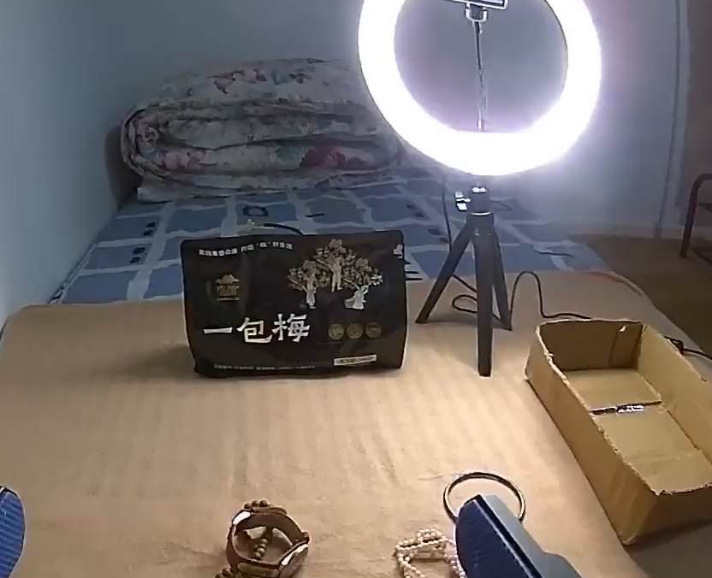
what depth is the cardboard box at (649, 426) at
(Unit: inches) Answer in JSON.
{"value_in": 19.2}
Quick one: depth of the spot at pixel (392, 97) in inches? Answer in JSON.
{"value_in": 20.1}
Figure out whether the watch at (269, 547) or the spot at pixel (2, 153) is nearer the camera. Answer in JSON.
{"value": "watch at (269, 547)"}
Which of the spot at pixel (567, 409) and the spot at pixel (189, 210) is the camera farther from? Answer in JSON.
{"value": "spot at pixel (189, 210)"}
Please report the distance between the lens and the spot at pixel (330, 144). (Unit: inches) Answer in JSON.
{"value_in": 50.6}
